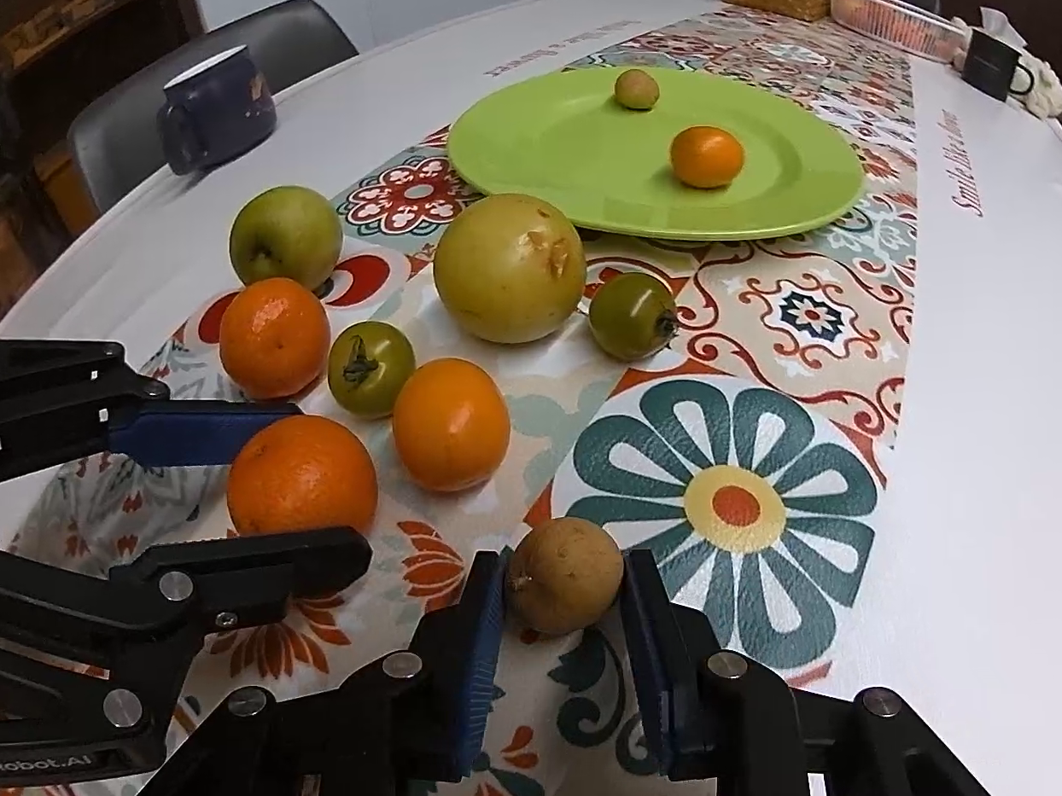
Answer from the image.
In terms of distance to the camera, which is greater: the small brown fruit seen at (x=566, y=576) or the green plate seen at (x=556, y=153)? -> green plate
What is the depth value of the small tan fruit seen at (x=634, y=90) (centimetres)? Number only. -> 27
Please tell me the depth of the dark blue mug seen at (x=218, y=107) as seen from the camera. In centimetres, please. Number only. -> 28
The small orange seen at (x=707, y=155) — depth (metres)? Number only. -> 0.21
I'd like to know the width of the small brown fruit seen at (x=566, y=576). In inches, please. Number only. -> 1
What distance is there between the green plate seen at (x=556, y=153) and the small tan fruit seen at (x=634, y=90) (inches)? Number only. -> 3
